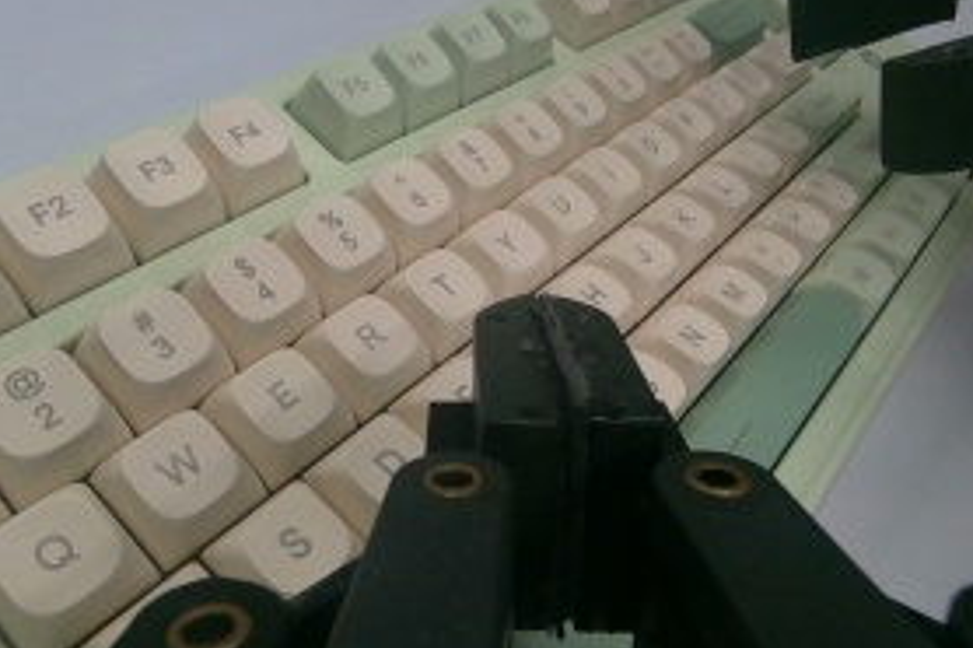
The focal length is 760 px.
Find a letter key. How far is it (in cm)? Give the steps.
Position in the image: (243, 404)
Edges: (246, 371), (316, 454)
Size in pixels = √((316 - 246)² + (454 - 371)²) = 109 px
True size ≈ 1.6 cm
Distance from the camera = focal length · true size / size in pixels = 760 · 1.6 / 109 = 11.2 cm
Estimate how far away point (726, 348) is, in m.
0.146
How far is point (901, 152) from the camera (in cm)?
14.2
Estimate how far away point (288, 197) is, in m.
0.141
